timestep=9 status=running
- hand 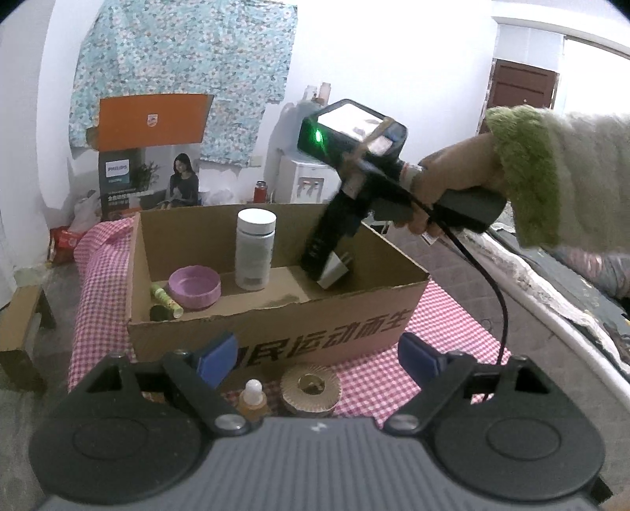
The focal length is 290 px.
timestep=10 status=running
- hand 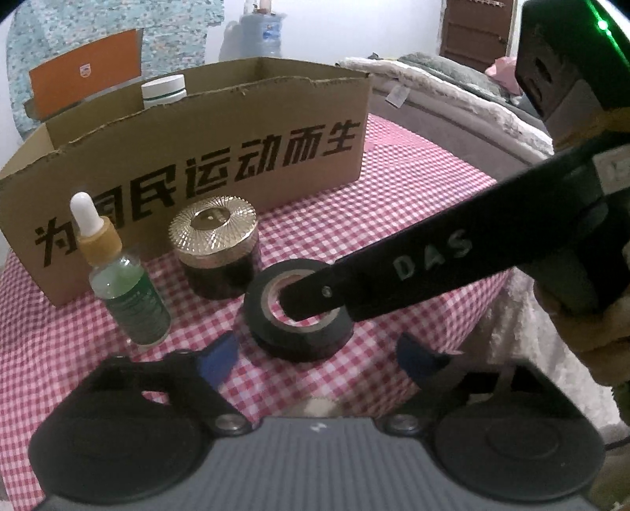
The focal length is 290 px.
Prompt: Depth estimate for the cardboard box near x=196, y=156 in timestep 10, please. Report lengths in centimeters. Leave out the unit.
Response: 17.4

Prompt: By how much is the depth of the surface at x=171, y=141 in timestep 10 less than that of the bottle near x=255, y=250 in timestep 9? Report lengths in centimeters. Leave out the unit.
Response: 22.6

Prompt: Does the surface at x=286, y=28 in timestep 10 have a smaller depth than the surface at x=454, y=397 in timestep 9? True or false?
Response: false

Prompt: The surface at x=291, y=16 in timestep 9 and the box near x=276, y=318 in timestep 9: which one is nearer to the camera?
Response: box near x=276, y=318 in timestep 9

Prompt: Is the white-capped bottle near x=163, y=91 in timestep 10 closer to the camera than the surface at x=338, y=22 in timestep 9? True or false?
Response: true

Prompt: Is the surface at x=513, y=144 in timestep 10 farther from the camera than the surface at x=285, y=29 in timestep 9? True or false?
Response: false

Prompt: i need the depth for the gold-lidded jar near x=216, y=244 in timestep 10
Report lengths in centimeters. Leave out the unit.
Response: 15.5

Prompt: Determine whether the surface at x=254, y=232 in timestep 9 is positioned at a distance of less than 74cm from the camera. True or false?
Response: true

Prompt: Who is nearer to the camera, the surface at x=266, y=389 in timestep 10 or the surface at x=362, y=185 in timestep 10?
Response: surface at x=266, y=389 in timestep 10

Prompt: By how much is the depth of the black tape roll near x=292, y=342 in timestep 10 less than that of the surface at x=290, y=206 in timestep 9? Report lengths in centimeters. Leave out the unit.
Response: 28.8

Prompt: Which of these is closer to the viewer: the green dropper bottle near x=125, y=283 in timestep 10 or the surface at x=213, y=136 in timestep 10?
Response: green dropper bottle near x=125, y=283 in timestep 10

